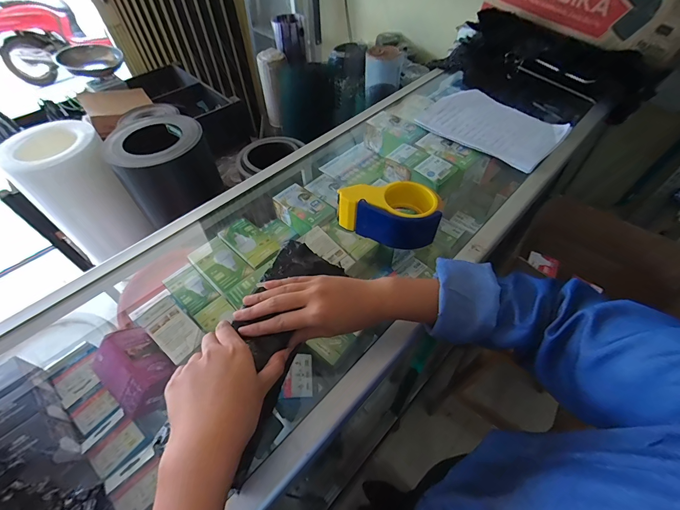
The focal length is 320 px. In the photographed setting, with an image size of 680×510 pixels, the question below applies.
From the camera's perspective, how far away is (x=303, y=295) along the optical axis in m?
0.317

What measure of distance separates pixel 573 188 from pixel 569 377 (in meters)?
0.968

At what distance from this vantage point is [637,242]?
2.137ft

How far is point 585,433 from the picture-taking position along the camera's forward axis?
0.283 m

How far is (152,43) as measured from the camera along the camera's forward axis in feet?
6.359

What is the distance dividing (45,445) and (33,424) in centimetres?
3.0

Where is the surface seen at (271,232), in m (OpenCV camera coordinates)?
(-0.140, -0.045, 0.653)

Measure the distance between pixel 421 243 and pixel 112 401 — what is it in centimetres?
49.8

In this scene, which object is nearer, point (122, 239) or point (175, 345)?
point (175, 345)

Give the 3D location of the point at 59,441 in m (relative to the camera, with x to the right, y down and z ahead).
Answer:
(-0.349, 0.232, 0.398)

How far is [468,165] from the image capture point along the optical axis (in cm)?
60.6

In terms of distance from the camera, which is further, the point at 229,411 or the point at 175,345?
the point at 175,345

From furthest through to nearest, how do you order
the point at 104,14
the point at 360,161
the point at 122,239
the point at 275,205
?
the point at 104,14 → the point at 122,239 → the point at 360,161 → the point at 275,205

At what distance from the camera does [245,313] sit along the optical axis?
0.321 m

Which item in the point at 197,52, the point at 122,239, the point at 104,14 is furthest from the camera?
the point at 197,52

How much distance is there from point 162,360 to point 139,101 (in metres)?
1.495

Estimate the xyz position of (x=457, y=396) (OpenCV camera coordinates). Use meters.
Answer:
(0.409, 0.492, 1.111)

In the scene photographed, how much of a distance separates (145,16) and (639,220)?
261.6 cm

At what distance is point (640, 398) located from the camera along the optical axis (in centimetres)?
23.9

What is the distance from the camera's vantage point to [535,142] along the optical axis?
0.610 m

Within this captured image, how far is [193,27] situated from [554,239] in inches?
97.98

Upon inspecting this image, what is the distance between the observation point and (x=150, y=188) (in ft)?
2.651

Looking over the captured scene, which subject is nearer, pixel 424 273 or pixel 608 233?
pixel 424 273
